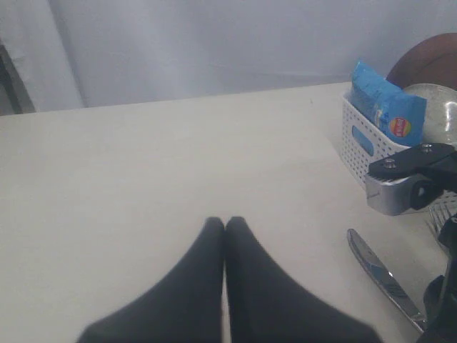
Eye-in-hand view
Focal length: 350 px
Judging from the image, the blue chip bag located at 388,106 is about 0.087 m long.
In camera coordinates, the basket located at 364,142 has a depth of 0.376 m.
